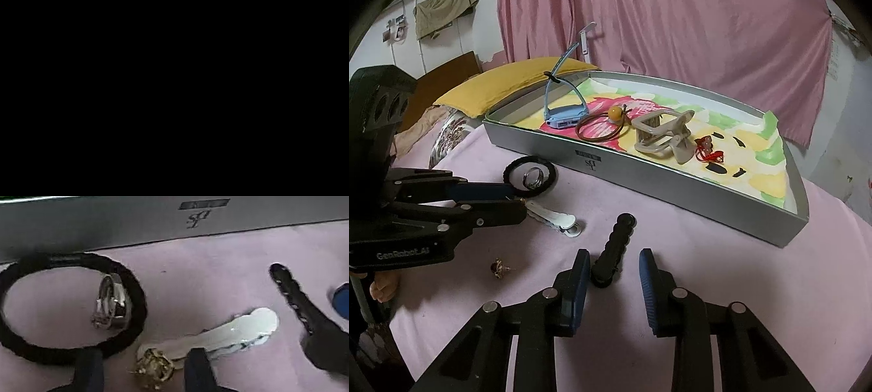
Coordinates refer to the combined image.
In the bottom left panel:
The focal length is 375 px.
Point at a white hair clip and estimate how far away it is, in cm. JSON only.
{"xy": [232, 332], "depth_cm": 14.1}
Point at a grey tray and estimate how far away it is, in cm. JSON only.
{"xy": [89, 234], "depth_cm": 14.4}
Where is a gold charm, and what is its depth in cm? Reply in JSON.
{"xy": [153, 371], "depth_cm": 12.4}
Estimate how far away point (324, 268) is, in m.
0.187
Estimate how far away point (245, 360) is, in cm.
14.1
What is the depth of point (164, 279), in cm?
15.6
